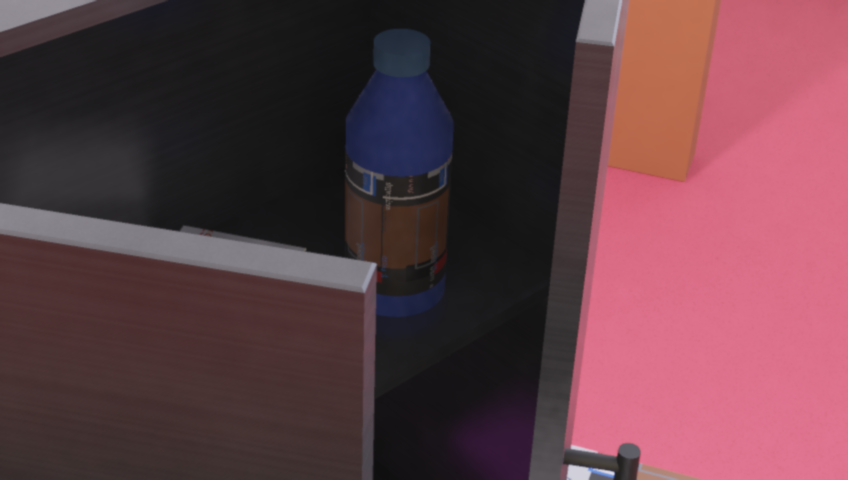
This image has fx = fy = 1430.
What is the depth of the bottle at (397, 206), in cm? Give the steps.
Physical span ≈ 16.9 cm
Edge pixels: (396, 316), (401, 29)
Span in the image = √((401 - 396)² + (316 - 29)²) = 287 px
Distance = focal length × physical span / span in the image = 1430 × 16.9 / 287 = 84.2 cm
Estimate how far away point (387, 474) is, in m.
1.11
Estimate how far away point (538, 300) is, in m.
0.86
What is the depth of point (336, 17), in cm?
89.0
